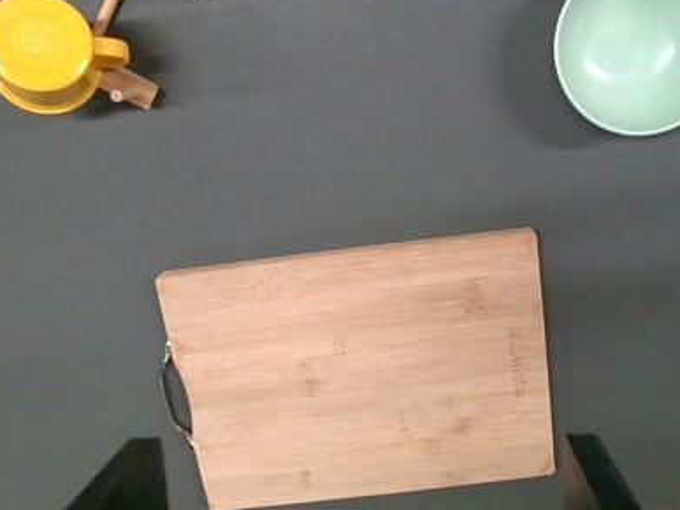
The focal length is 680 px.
the camera and pixel (563, 275) less than 300 millimetres apart? Return JSON.
Answer: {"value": false}
Can you tell how far pixel (101, 463) is from the camera (millimetres)? Return JSON.
Answer: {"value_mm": 684}
Determine whether pixel (65, 313) is positioned at a distance of less than 1000 millimetres from the camera. Return JSON.
Answer: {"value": true}
Quick one: depth of pixel (329, 196) (millimetres)? Return JSON.
Answer: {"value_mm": 587}
Would you say pixel (491, 247) sits under 900 millimetres away from the camera? Return JSON.
Answer: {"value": true}
Calculate the distance from pixel (34, 190) to pixel (329, 196). Report lengths in millimetres. Return JSON.
Answer: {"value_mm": 254}
What's the distance from my viewpoint to pixel (34, 190) (millimetres)? Return JSON.
Answer: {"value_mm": 610}
If I'm looking through this camera, how far away is pixel (252, 113) (millimetres)? Return JSON.
Answer: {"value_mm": 572}
